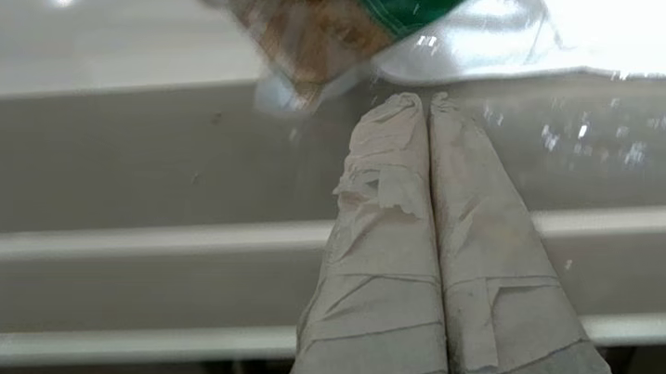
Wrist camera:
camera range to the spot at pixel (x=202, y=82) (millimetres)	435
depth reading for the spot at pixel (x=216, y=249) (millimetres)	333
Euclidean distance the spot at pixel (x=192, y=171) to the spot at pixel (x=174, y=181) (millimetres)	13
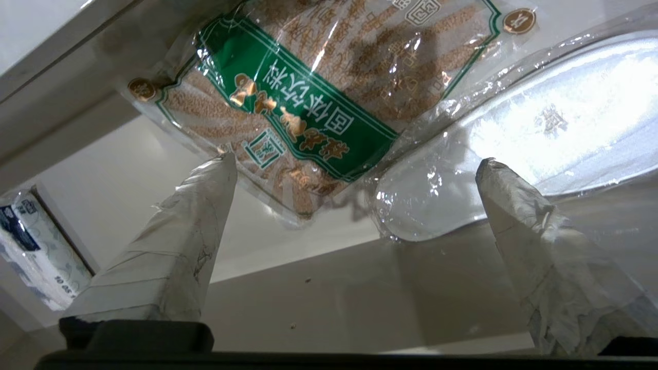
camera range to the spot at pixel (x=181, y=174) (millimetres)	374
depth reading for the spot at pixel (x=96, y=125) (millimetres)	367
Euclidean distance the spot at pixel (x=506, y=87) to the spot at pixel (x=395, y=328) (millimetres)	210
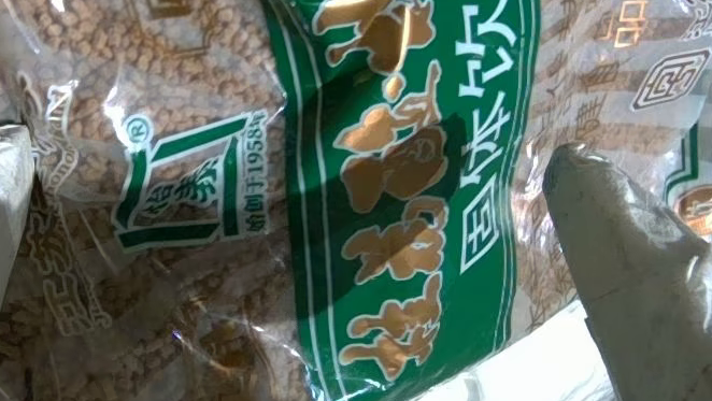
camera range to the spot at pixel (x=336, y=68) (millimetres)	156
depth reading for the spot at pixel (x=455, y=190) (millimetres)	177
Euclidean distance the spot at pixel (x=414, y=94) to the spot at pixel (x=219, y=76) (millimetres)	46
